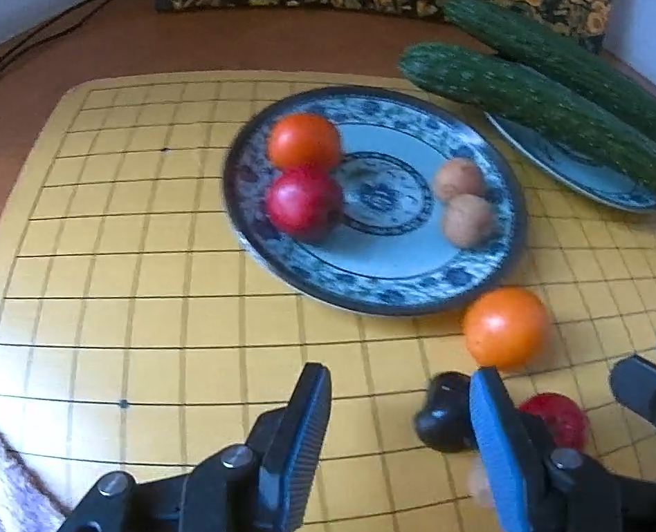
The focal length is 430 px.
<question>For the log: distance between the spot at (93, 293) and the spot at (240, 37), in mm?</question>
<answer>I get 236 mm.</answer>
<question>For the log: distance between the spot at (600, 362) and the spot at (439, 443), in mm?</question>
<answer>I get 102 mm.</answer>
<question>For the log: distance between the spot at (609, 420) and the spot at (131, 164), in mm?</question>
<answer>I get 270 mm.</answer>
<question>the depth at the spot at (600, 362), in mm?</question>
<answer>I'd say 170 mm.</answer>
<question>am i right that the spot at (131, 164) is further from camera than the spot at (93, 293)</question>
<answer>yes</answer>
